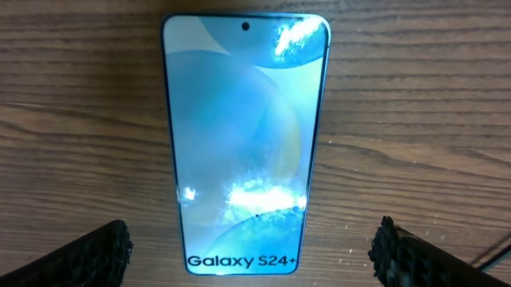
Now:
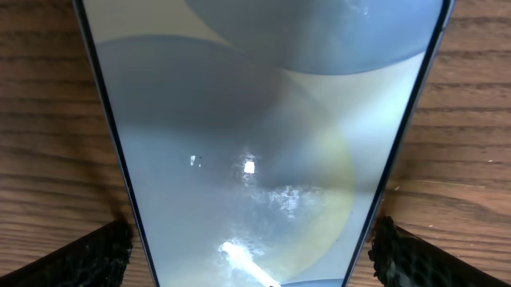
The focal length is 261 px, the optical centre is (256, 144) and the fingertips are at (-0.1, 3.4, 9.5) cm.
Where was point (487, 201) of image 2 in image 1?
[385, 150]
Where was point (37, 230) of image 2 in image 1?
[104, 178]
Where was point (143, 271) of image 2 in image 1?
[169, 212]
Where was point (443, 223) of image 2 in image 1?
[363, 167]
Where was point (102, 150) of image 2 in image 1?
[154, 118]
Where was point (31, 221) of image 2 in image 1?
[101, 170]
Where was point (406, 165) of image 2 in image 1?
[332, 125]
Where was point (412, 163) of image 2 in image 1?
[335, 123]
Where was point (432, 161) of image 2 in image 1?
[346, 122]
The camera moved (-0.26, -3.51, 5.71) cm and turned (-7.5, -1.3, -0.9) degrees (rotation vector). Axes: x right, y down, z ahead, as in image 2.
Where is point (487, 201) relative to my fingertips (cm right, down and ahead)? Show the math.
Match in image 1: (385, 150)
Lens distortion: small
With the camera's turn undone = (385, 150) rotated by (7.5, 1.3, 0.9) degrees = (393, 118)
Disparity in x = 393 - 487 = -94 px
Pixels from centre = 393 - 256 = 137 px
Depth = (focal length * move right - pixels from centre * move ahead) / disparity = (261 * (-0.26) - 137 * 5.71) / (-94) = (-67.86 - 782.27) / (-94) = -850.13 / (-94) = 9.0 cm
Right of the camera = (x - centre x) * depth / focal length = (487 - 256) * 9.0 / 261 = 8.0 cm
Down from the camera = (y - centre y) * depth / focal length = (201 - 144) * 9.0 / 261 = 2.0 cm
From the fingertips = (right, down, depth) - fingertips = (8.0, 2.0, 9.0) - (-0.1, 3.4, 9.5) = (8.1, -1.4, -0.5) cm
Between the fingers? no
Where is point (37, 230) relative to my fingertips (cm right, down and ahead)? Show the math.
Match in image 1: (104, 178)
Lens distortion: small
With the camera's turn undone = (104, 178) rotated by (7.5, 1.3, 0.9) degrees = (113, 141)
Disparity in y = 141 - 230 = -89 px
Pixels from centre = 141 - 144 = -3 px
Depth = (focal length * move down - pixels from centre * move ahead) / disparity = (261 * (-3.51) - (-3) * 5.71) / (-89) = (-916.11 - (-17.13)) / (-89) = -898.98 / (-89) = 10.1 cm
Right of the camera = (x - centre x) * depth / focal length = (37 - 256) * 10.1 / 261 = -8.5 cm
Down from the camera = (y - centre y) * depth / focal length = (230 - 144) * 10.1 / 261 = 3.3 cm
From the fingertips = (right, down, depth) - fingertips = (-8.5, 3.3, 10.1) - (-0.1, 3.4, 9.5) = (-8.4, -0.1, 0.6) cm
Between the fingers? no
